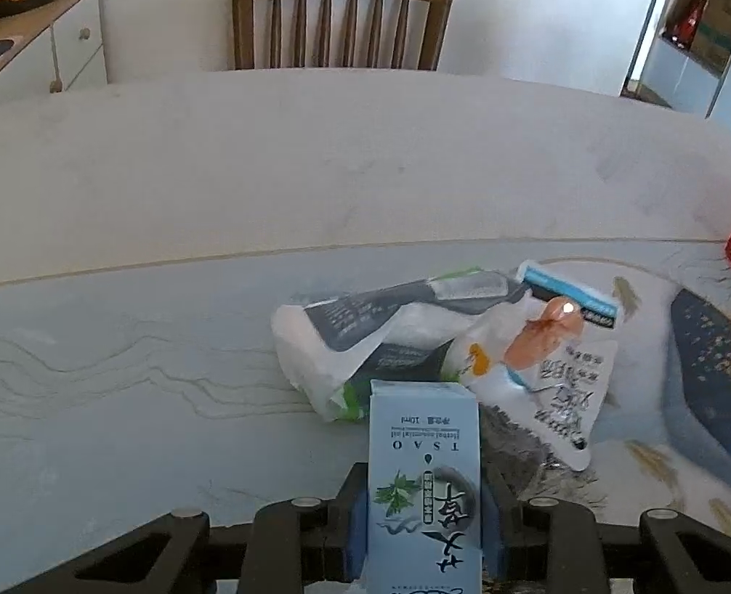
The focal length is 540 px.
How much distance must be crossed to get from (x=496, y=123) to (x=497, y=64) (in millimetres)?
848

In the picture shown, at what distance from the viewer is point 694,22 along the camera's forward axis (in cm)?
221.8

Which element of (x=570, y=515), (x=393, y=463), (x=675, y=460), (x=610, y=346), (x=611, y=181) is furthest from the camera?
(x=611, y=181)

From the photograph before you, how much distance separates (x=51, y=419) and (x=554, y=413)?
0.25 meters

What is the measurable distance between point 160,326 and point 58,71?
0.74 m

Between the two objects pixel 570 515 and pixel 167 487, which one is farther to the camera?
pixel 167 487

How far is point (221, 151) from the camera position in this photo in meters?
0.42

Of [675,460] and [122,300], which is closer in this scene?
[675,460]

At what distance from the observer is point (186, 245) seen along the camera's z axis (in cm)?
33.3

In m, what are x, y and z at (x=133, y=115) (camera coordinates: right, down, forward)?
(-0.220, -0.172, 0.461)

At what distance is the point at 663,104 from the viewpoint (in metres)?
2.58

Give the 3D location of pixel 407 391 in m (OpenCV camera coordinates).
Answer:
(0.011, 0.024, 0.138)

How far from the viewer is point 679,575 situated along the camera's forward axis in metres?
0.06

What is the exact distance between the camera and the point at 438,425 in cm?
13.3

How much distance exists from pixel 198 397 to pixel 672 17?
3.22 m

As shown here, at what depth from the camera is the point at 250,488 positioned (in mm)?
222

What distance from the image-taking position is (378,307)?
215 millimetres
